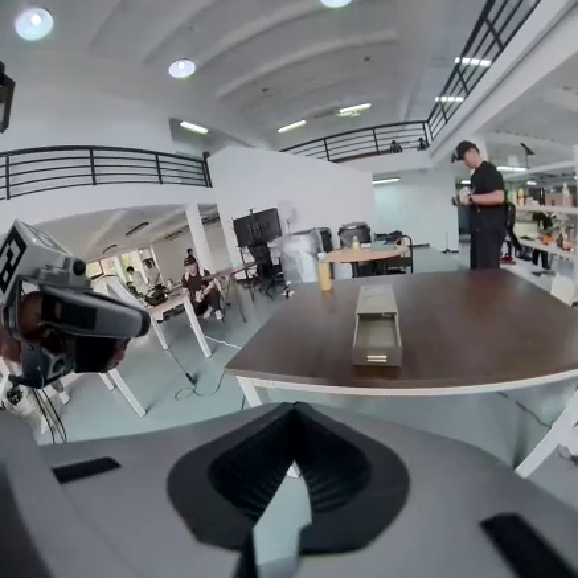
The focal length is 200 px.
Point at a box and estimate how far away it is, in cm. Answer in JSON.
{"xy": [377, 324], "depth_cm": 55.7}
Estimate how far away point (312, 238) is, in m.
3.062
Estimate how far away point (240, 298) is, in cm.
418.1
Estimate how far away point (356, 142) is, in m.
4.659
